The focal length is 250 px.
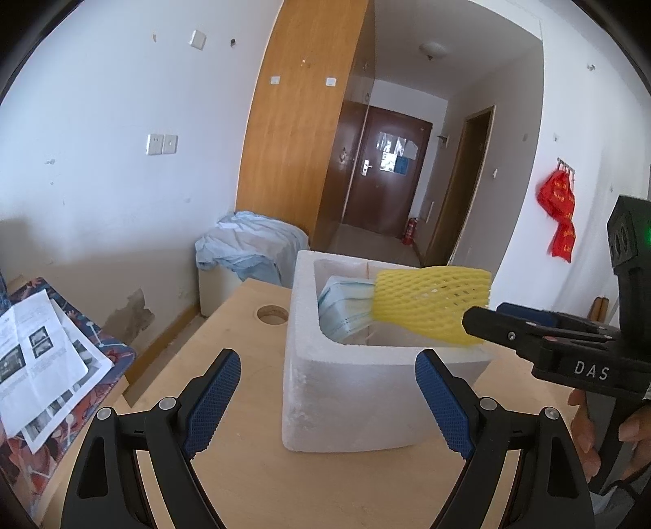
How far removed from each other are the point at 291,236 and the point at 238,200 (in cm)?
49.1

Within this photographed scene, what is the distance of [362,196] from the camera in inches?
146.86

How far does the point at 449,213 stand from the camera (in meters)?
2.59

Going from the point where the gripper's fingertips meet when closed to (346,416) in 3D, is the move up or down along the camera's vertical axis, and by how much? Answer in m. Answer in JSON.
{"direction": "down", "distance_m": 0.075}

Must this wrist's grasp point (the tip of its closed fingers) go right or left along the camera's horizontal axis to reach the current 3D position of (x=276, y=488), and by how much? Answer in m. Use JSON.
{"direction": "left", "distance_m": 0.049}

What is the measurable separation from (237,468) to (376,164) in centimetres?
393.0

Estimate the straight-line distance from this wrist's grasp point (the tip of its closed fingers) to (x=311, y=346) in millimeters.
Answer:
31

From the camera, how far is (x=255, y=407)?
26.3 cm

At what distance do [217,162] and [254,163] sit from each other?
1.001ft

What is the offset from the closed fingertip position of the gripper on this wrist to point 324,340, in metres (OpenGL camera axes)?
(-0.002, -0.004, -0.035)

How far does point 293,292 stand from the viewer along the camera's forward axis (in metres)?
0.23

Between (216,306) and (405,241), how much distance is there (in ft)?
10.15

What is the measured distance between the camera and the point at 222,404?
0.09 meters

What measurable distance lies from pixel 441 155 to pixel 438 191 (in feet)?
1.98

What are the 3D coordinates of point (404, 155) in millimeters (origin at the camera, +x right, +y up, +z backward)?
(1172, 1937, -3332)

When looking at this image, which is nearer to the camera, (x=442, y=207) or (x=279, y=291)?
(x=279, y=291)

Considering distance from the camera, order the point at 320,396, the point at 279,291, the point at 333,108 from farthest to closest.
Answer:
the point at 333,108 → the point at 279,291 → the point at 320,396

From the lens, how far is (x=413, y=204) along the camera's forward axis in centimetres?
364.6

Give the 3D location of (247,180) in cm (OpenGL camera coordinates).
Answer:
(-51.6, 66.7, -148.2)

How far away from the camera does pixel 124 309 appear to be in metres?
0.78

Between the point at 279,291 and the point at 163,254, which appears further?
the point at 163,254

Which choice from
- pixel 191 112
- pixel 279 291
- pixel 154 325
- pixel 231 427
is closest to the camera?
pixel 231 427

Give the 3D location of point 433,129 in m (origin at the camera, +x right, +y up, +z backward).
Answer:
(1.631, 2.351, -3.048)

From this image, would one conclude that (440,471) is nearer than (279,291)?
Yes

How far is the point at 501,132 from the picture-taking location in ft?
4.58

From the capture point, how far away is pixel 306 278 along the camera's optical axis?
0.24 m

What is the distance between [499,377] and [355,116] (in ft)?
7.62
